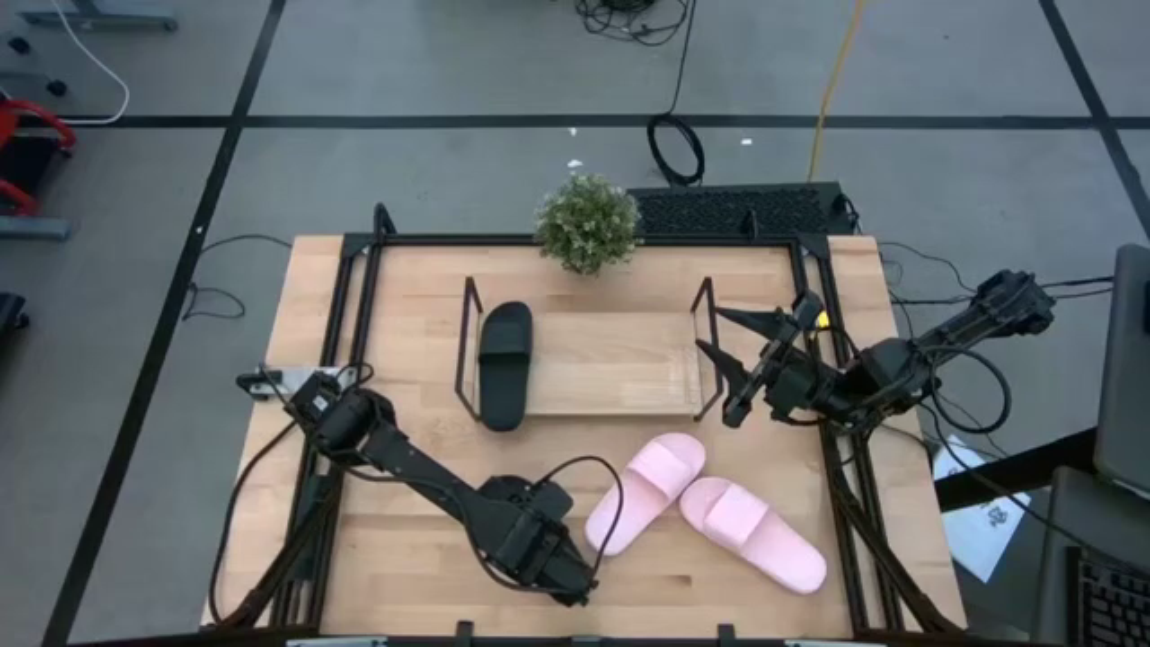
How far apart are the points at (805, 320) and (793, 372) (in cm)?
6.4
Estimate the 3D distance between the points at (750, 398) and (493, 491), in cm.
39.0
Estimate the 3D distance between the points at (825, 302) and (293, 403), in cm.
78.0
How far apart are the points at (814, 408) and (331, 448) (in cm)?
57.2
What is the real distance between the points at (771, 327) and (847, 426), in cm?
14.8
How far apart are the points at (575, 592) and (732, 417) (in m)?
0.28
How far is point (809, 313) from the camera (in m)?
0.62
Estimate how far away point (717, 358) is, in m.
0.67
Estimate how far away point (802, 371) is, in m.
0.60
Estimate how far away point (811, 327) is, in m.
0.62
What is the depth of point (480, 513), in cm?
65.1
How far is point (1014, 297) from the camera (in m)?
0.69
